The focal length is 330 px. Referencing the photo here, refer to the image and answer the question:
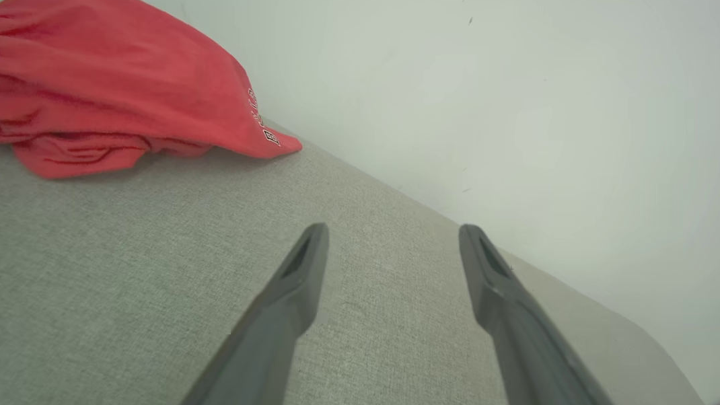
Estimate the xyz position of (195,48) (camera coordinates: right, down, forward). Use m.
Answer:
(-0.131, -0.123, 0.273)

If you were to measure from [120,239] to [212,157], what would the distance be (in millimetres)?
122

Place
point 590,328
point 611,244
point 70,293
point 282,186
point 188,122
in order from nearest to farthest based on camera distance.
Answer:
1. point 70,293
2. point 188,122
3. point 282,186
4. point 590,328
5. point 611,244

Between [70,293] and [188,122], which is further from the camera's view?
[188,122]

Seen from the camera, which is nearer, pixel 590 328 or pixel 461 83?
pixel 590 328

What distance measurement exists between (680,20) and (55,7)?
78.0 centimetres

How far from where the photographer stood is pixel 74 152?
0.715 ft

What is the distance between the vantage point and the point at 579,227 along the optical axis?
0.673 m

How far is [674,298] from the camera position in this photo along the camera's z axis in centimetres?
73.4

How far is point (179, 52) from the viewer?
262mm

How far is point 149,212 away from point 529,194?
64.4 centimetres

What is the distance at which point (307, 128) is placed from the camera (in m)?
0.626

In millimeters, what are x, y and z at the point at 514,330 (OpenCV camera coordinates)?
(35, 29, 70)

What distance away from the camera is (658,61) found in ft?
1.700

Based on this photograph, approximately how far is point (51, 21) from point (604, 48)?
27.08 inches

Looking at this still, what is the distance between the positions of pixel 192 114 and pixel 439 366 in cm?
27.8

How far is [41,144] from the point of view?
0.219 metres

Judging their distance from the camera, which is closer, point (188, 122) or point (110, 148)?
point (110, 148)

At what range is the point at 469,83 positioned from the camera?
0.564 metres

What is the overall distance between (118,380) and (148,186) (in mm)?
145

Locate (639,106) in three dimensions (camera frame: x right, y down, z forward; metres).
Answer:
(0.500, -0.174, 0.554)

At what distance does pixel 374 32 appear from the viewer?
1.784ft

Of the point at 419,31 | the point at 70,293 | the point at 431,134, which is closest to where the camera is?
the point at 70,293
